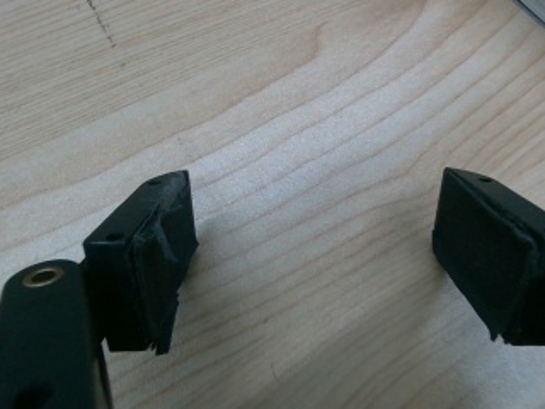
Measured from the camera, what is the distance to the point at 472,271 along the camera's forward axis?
82 mm

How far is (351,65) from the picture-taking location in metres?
0.14

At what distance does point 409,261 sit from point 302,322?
0.04m

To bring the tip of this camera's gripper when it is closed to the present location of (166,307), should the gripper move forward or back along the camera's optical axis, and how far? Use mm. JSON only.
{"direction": "back", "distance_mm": 26}

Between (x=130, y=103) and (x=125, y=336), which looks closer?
(x=125, y=336)

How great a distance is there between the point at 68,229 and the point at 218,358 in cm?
6.3

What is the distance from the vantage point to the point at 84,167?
12.7cm

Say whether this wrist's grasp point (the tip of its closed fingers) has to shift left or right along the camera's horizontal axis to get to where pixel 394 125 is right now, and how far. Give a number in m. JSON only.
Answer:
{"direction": "right", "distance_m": 0.033}

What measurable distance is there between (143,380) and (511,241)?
3.79 inches

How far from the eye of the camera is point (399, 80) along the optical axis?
0.14 metres

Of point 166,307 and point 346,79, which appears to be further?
point 346,79

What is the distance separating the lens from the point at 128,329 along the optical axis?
0.07 m

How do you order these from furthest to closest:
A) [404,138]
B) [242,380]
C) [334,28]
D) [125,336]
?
[334,28]
[404,138]
[242,380]
[125,336]

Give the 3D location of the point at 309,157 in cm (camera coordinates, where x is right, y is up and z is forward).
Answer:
(1.2, 1.6, 12.4)

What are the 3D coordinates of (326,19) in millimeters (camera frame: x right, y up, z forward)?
(22, 75, 148)

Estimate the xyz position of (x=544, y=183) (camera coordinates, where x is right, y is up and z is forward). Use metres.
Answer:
(0.090, 0.007, 0.116)

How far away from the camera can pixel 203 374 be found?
101mm

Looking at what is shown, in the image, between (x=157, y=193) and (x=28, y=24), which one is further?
(x=28, y=24)

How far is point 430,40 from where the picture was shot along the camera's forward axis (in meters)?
0.14

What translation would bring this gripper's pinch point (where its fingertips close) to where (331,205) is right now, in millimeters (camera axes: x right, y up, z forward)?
(9, -5, 10)

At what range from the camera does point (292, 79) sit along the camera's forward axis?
0.449 feet

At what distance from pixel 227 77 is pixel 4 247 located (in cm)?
9.2

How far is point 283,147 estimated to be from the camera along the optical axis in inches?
4.97

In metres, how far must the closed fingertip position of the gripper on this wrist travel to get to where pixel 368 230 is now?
0.02

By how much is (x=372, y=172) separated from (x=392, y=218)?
17 millimetres

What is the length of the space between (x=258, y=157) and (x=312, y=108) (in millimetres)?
27

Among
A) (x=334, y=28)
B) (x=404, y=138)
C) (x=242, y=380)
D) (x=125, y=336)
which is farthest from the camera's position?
(x=334, y=28)
